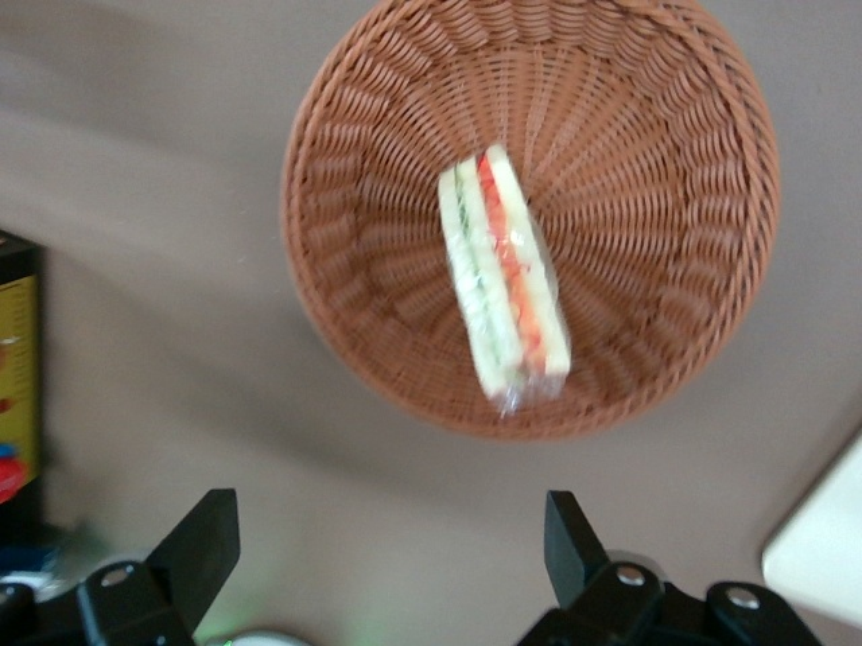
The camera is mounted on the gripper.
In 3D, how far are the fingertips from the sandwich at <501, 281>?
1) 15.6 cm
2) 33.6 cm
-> 1
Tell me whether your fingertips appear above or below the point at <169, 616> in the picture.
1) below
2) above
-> 2
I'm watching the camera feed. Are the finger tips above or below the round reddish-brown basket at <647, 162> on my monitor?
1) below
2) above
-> 1
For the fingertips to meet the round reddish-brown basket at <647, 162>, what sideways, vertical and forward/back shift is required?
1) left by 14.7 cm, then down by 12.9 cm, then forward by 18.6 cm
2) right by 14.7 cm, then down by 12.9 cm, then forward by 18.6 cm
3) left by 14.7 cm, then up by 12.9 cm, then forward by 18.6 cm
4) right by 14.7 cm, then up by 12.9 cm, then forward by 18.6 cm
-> 4
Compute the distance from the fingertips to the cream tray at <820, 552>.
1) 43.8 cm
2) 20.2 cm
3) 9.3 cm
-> 1
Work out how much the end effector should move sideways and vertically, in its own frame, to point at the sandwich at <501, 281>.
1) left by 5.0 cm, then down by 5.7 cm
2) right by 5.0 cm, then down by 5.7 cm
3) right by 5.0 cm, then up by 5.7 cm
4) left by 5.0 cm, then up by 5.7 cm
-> 3
